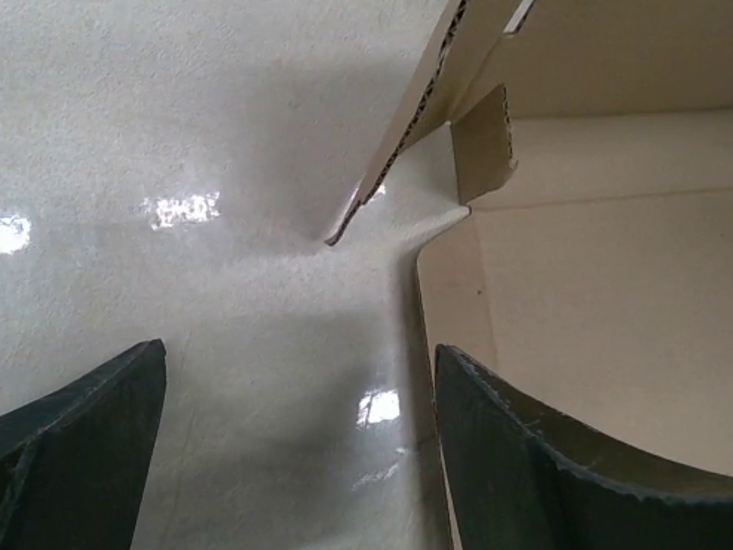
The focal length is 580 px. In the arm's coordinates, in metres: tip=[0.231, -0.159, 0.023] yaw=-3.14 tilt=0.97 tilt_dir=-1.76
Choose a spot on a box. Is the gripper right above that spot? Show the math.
Box: at (606, 67)
Going straight down, the gripper lands at: (285, 356)
Error right in the picture: about 0.090 m
Error up in the picture: about 0.085 m
Picture right, in the arm's axes = (cos(yaw), sin(yaw)) = (cos(-3.14), sin(-3.14)) = (-1.000, -0.002)
Picture up, in the arm's axes = (-sin(yaw), cos(yaw)) = (0.002, -1.000)
Move = error right * picture right + error up * picture up = 0.090 * (-1.000, -0.002) + 0.085 * (0.002, -1.000) = (-0.090, -0.085) m
New position = tip + move = (0.231, -0.159) + (-0.090, -0.085) = (0.141, -0.244) m
Distance to move = sqrt((-0.090)^2 + (-0.085)^2) = 0.124 m
Lined up (within 0.02 m)? 0.124 >= 0.02, so no
